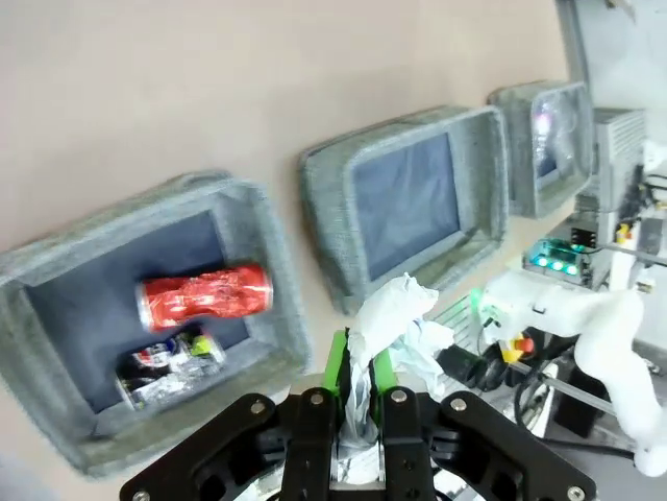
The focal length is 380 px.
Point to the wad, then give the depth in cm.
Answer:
[392,313], 13.3 cm

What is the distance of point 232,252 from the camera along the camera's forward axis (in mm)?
384

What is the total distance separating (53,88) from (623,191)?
2.17 metres

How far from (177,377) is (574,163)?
0.85 metres

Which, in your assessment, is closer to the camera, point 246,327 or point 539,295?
point 246,327

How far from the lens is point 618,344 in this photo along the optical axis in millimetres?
597

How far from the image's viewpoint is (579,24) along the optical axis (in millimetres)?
2333

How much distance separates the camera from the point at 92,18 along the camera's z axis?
0.25 metres

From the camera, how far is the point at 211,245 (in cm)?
37.2

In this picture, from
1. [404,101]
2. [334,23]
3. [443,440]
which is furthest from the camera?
[404,101]

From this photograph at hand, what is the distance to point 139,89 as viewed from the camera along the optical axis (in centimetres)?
29.9

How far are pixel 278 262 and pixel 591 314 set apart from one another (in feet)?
2.31

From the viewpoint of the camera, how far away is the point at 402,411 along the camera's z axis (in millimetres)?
100

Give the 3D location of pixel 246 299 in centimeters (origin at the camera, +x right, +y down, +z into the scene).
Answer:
(-8.9, 4.2, 35.9)

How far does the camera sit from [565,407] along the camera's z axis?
6.943 ft

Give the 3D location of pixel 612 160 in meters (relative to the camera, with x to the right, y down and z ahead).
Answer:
(1.258, -0.437, 1.374)

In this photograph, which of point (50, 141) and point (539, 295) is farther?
point (539, 295)

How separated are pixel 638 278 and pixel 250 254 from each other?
259.3 centimetres
